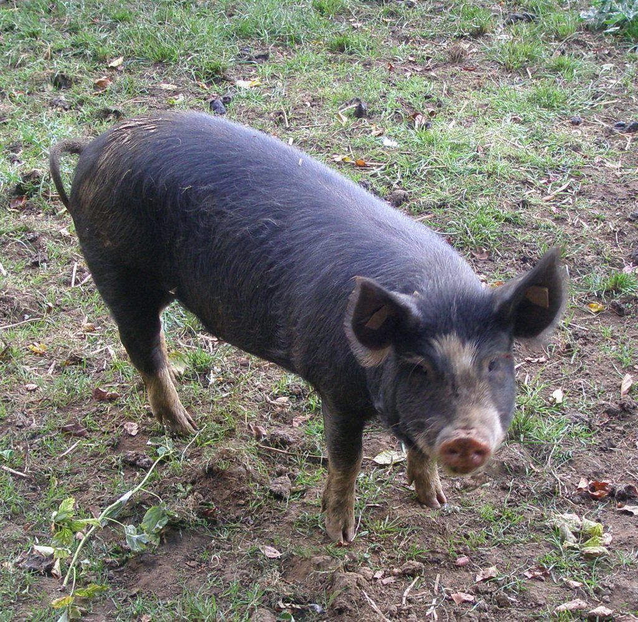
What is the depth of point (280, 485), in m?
4.35
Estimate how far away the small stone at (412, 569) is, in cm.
391.4
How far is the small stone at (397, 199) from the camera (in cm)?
617.2
